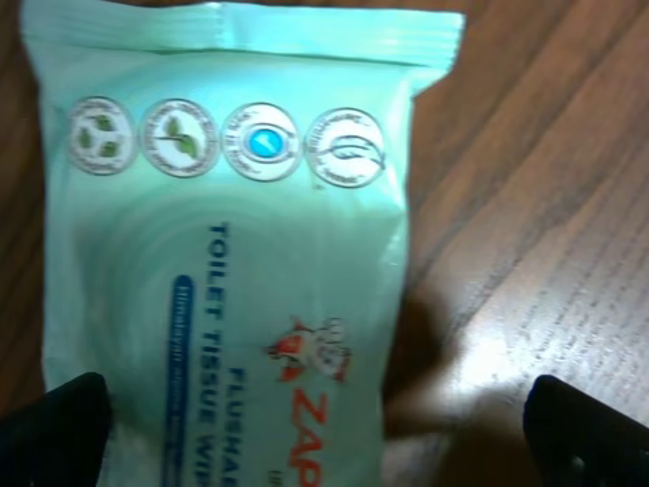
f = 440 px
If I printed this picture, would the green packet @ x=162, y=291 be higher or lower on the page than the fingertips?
higher
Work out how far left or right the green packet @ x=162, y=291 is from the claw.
2.9 cm left
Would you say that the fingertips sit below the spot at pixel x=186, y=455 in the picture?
no
